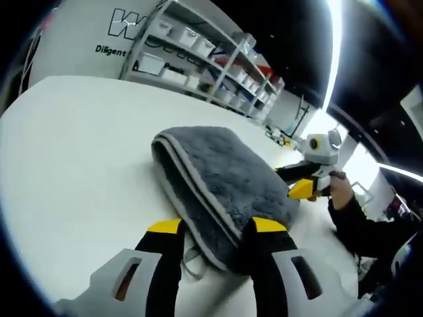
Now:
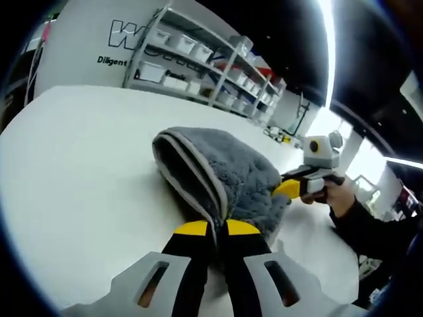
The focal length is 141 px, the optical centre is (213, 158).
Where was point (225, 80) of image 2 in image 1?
[225, 77]
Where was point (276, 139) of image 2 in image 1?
[278, 142]
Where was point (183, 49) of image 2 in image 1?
[185, 42]
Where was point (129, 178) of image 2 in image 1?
[146, 212]
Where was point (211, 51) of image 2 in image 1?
[213, 46]
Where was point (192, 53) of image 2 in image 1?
[194, 46]
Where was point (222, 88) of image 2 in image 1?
[221, 84]
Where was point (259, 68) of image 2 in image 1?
[259, 66]
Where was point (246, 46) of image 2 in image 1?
[249, 43]
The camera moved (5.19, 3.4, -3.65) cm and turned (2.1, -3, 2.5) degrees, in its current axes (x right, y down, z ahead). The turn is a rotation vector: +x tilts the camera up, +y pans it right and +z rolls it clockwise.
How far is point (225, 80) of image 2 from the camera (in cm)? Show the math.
Same point in image 1: (225, 77)
Lens distortion: too large to triangulate
Estimated depth ≈ 310.8 cm
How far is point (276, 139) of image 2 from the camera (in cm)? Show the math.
Same point in image 1: (278, 142)
Lens distortion: too large to triangulate
Estimated depth ≈ 106.1 cm
